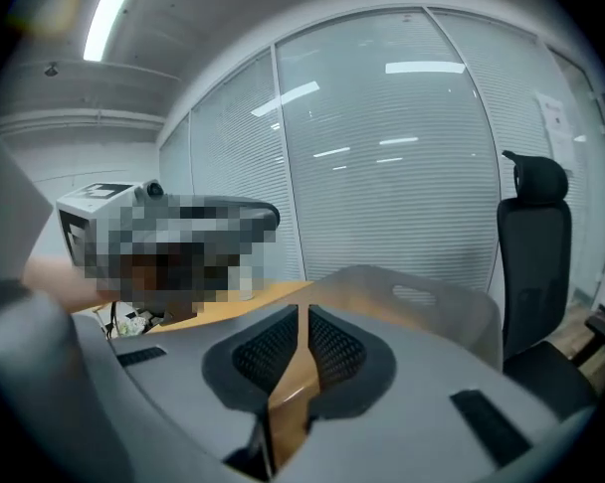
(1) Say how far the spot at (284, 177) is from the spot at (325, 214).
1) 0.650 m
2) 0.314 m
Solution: 2)
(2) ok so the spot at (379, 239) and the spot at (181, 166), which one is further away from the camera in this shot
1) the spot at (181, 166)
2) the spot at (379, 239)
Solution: 1)
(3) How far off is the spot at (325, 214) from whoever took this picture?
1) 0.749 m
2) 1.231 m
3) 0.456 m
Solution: 1)
